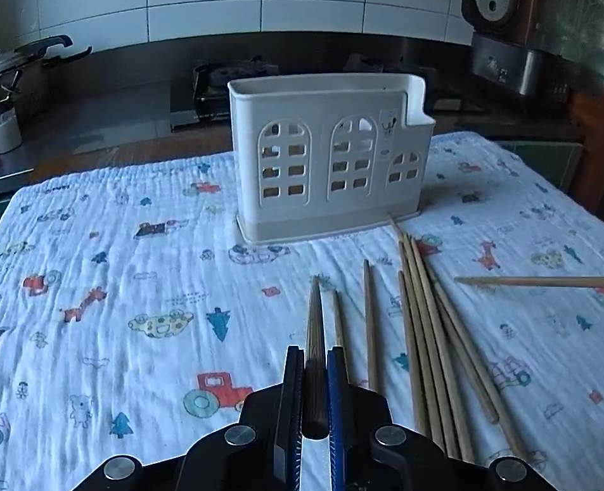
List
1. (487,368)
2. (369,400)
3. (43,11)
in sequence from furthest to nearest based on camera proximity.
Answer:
(43,11), (487,368), (369,400)

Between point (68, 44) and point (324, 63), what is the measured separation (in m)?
0.748

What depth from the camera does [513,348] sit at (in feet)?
0.866

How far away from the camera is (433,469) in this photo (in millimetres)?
59

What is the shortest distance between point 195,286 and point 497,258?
0.286 m

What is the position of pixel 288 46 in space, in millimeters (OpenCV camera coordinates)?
(-44, -593, 1060)

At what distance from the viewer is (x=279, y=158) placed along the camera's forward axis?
1.061 ft

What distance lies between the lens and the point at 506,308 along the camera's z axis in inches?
11.75

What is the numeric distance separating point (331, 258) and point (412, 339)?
0.113 m

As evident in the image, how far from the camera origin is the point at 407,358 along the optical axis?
26.0cm

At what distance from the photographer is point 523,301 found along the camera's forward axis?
30.6cm

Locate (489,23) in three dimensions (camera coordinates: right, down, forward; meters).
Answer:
(0.600, -0.733, 1.017)

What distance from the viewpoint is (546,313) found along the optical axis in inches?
11.51

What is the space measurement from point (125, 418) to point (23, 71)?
2.996 feet

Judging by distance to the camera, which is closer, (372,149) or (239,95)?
(239,95)

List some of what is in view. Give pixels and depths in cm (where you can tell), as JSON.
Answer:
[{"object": "pale chopstick", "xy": [560, 282]}, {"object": "printed cloth", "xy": [91, 332], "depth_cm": 26.8}]

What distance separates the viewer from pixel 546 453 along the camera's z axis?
190 mm

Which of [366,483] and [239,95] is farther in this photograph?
[239,95]
